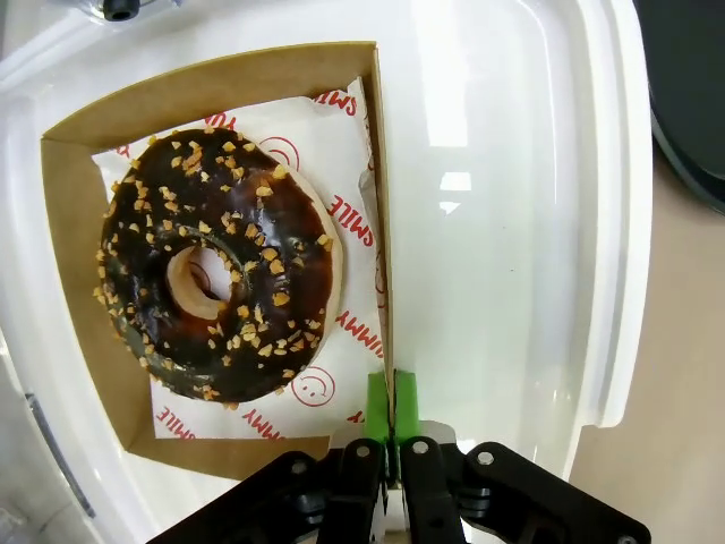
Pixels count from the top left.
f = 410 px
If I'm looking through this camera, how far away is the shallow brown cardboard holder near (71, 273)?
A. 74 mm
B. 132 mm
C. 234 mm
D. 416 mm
B
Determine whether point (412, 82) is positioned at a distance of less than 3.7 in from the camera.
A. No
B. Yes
A
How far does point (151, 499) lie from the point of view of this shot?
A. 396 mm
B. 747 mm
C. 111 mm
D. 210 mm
D
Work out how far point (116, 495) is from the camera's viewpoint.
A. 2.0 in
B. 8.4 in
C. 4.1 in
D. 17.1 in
B
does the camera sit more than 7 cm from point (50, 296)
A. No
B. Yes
B
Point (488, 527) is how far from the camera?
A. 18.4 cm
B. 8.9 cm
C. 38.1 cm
B
